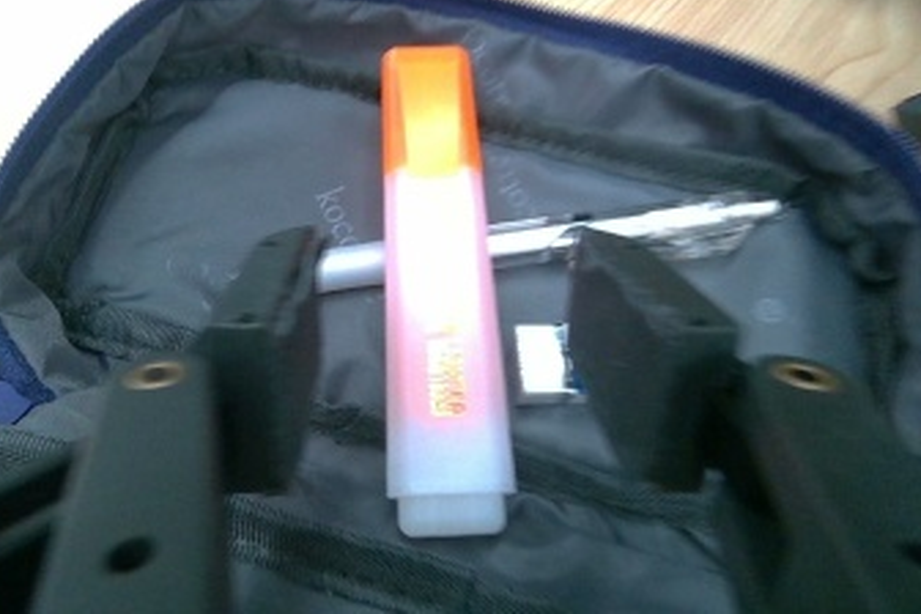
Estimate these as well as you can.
[request] If you number the objects in this photo along a horizontal line so that the pen at pixel (651, 220) gets a smaller number than the highlighter at pixel (445, 297), do you start counting from the left or right?
[reply] Right
[request] A speaker who always confuses left and right asks for 'the left one' of the pen at pixel (651, 220) and the highlighter at pixel (445, 297) in this picture. Which do they actually want, the highlighter at pixel (445, 297) or the pen at pixel (651, 220)?
[reply] The pen
